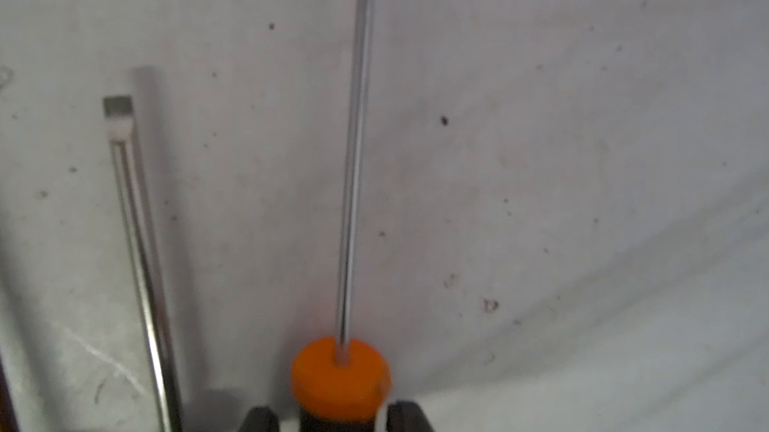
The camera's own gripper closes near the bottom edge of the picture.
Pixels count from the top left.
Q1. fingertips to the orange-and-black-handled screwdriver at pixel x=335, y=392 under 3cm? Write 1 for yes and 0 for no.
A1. 1

